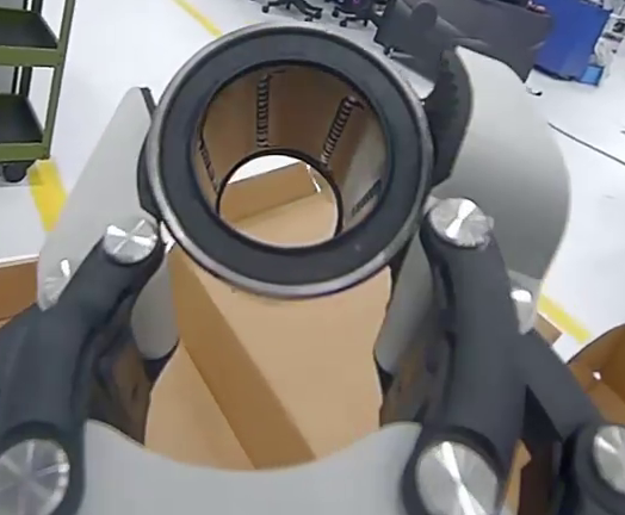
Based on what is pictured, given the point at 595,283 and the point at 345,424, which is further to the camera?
the point at 595,283

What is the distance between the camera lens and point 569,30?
3902 mm

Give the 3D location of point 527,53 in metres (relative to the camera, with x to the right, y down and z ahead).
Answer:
(1.333, -1.227, 3.381)

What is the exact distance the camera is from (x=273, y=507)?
0.066 metres

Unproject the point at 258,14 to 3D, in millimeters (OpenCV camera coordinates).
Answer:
(-353, -1531, 3427)

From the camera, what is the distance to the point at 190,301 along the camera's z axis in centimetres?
63.2

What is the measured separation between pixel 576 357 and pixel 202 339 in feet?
1.127

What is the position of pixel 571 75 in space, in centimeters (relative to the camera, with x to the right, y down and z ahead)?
(199.3, -135.3, 425.0)

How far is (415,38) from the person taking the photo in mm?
3338

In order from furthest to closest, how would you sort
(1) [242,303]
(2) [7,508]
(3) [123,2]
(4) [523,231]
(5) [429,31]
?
(5) [429,31], (3) [123,2], (1) [242,303], (4) [523,231], (2) [7,508]

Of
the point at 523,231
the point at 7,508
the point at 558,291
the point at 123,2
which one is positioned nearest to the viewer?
the point at 7,508

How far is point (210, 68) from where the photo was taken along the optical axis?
98mm

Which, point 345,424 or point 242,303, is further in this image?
point 242,303

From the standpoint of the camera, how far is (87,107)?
196.3 cm

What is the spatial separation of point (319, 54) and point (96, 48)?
2594mm

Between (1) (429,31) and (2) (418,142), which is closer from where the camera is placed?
(2) (418,142)

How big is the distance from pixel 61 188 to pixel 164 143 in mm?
1680

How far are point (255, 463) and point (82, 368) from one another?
1.654 ft

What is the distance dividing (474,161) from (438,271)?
2.1cm

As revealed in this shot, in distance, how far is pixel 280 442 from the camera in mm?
537

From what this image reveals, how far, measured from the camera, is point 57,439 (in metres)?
0.068

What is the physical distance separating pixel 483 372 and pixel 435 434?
0.034 feet

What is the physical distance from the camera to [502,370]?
0.253ft
